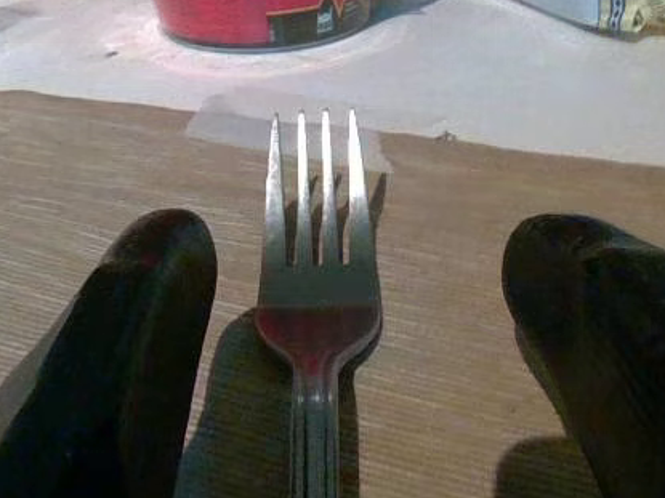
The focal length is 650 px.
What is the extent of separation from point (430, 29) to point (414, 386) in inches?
8.01

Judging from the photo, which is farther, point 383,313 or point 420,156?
point 420,156

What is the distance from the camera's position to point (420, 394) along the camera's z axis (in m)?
0.117

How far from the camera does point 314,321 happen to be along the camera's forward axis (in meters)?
0.125

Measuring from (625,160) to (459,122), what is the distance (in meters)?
0.050

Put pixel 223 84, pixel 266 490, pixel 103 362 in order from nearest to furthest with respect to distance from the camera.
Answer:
pixel 103 362 → pixel 266 490 → pixel 223 84

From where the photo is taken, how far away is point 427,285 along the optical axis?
13.9 centimetres

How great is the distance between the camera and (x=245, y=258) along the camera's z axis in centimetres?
15.0

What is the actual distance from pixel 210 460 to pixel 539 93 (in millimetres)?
170

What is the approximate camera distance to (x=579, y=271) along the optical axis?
0.085m

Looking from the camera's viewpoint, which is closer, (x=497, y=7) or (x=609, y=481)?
(x=609, y=481)

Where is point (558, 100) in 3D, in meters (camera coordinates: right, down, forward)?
(0.076, -0.050, 0.215)

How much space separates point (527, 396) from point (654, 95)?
0.486ft

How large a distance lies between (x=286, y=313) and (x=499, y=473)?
4.8cm

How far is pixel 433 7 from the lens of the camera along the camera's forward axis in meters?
0.303

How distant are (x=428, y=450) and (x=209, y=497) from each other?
0.117ft

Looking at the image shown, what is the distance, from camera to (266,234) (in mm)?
146

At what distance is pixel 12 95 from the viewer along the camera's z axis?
0.232 meters

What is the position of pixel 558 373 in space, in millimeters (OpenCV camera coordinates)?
(34, 18, 99)

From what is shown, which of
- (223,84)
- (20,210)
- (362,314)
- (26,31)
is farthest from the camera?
(26,31)

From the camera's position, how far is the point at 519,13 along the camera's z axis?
0.290 meters

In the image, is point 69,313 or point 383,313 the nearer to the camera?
point 69,313

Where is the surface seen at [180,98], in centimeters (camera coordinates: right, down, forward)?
(-5.5, -5.4, 22.8)
